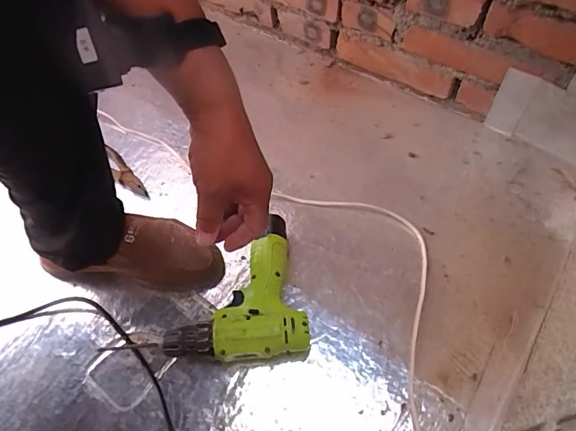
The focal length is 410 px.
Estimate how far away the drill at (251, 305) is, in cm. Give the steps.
Edges: (163, 336), (311, 336)
True span ≈ 19.6 cm
Apparent span = 311 − 163 = 148 px
Distance from the camera = focal length × true span / apparent span = 410 × 19.6 / 148 = 54.3 cm
